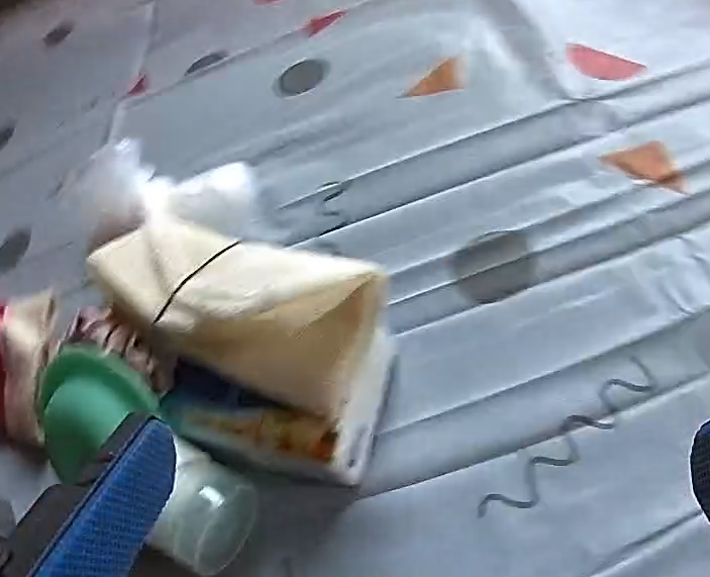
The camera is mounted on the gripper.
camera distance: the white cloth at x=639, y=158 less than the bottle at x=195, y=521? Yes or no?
No
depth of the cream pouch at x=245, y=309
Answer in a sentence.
The image puts the cream pouch at x=245, y=309 at a depth of 17 cm.
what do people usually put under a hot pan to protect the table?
a trivet
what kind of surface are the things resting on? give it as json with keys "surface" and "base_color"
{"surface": "creased sheet or cover with printed shapes", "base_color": "light grey"}
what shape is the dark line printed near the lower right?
it's a wavy squiggle.
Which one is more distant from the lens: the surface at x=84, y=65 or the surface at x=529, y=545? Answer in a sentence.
When the surface at x=84, y=65 and the surface at x=529, y=545 are compared by camera distance, the farther is the surface at x=84, y=65.
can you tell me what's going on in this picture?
a blurry close-up shows a pile of things on the left, including a cream folded item, a box and a clear container with a green top, with blue gripper fingers at the bottom and right edges.
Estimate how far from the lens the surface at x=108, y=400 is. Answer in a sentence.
The z-distance from the camera to the surface at x=108, y=400 is 18 cm.
